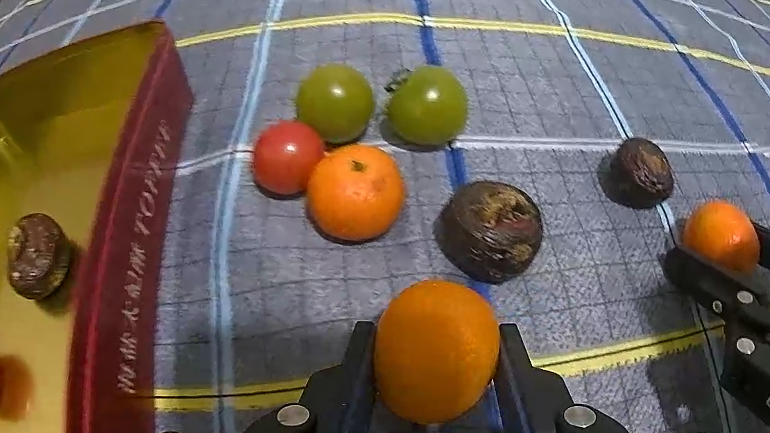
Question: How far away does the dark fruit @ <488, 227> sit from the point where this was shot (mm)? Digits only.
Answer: 151

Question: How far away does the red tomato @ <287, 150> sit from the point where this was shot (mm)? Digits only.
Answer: 159

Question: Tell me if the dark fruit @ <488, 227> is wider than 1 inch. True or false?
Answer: True

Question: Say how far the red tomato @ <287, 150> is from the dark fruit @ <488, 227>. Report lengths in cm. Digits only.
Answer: 8.3

